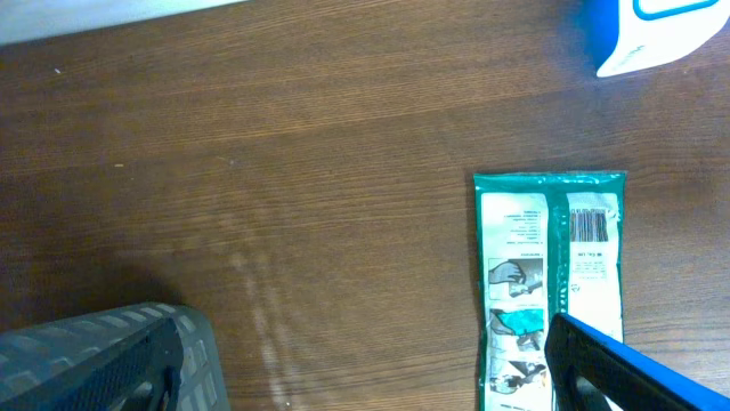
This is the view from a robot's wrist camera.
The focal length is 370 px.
With respect to the gripper, is the barcode located on the left or on the right?
Right
After going 4.3 in forward, am I still short of the barcode?
Yes
